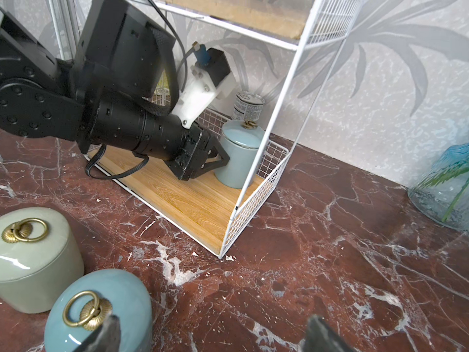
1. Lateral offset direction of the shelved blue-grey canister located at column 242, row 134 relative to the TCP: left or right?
Right
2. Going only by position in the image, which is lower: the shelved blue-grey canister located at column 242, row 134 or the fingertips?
The fingertips
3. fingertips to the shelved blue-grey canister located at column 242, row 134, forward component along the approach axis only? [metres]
0.295 metres
